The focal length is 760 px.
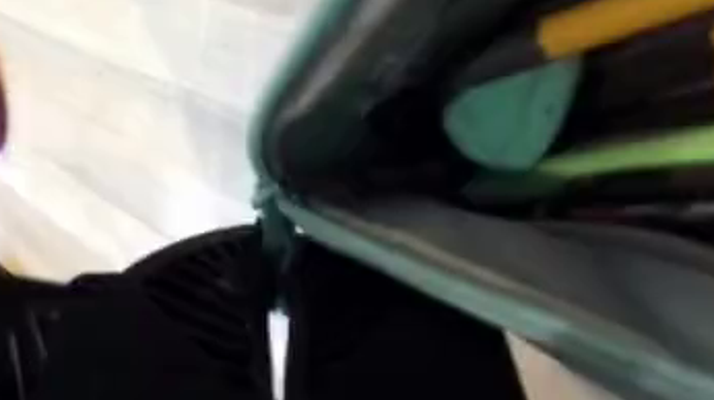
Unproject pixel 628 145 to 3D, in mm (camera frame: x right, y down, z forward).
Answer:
(70, -14, 205)

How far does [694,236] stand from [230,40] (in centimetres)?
20.8

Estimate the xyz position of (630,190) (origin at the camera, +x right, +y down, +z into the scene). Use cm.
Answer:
(7.1, -0.3, 20.8)

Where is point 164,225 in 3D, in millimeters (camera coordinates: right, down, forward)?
(-107, 14, 409)

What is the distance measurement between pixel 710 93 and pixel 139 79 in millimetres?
280

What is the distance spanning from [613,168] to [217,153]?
20.1 cm

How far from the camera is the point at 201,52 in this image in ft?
1.143

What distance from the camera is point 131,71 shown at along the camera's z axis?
1.301 ft

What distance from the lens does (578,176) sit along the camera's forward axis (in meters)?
0.210

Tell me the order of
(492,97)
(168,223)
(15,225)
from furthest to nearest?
(15,225) → (168,223) → (492,97)

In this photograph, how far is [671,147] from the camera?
7.94 inches

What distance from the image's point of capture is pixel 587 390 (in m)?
0.244

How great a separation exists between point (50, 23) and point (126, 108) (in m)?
0.098

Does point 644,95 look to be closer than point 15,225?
Yes

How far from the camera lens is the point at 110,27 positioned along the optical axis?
1.322 feet

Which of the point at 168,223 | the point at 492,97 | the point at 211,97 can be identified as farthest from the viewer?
the point at 168,223

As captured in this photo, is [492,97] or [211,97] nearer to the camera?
[492,97]

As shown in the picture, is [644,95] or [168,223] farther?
[168,223]

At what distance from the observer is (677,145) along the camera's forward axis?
0.201 m

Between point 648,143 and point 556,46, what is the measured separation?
3.5 cm

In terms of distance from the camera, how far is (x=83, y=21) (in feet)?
1.385

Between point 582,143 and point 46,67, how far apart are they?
0.373 meters

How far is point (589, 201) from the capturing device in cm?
21.1
